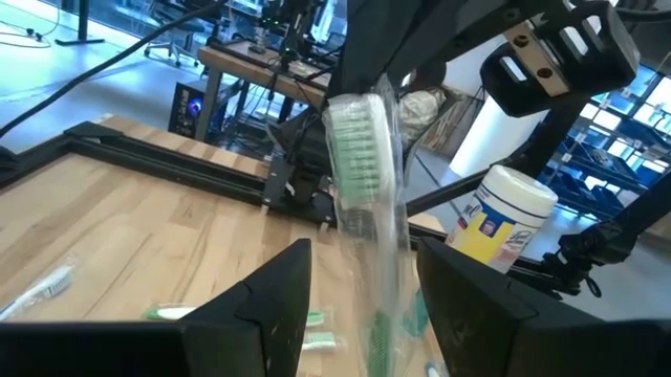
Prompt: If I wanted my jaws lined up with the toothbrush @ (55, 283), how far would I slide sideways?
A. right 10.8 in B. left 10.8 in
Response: B. left 10.8 in

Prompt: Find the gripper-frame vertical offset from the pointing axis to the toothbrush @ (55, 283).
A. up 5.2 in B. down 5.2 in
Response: B. down 5.2 in

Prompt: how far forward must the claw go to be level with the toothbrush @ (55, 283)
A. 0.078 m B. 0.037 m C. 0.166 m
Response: C. 0.166 m

